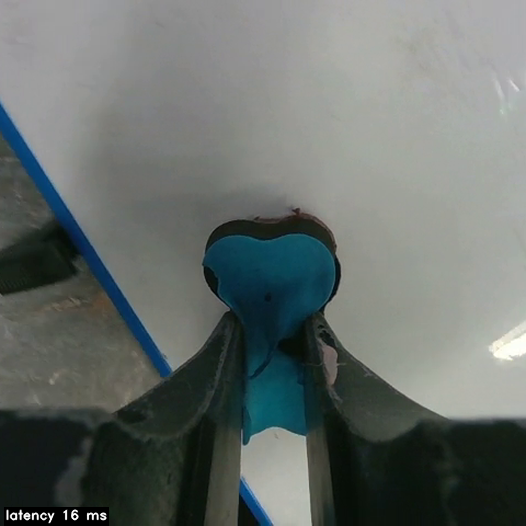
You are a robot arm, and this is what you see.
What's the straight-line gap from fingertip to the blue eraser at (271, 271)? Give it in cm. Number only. 2.5
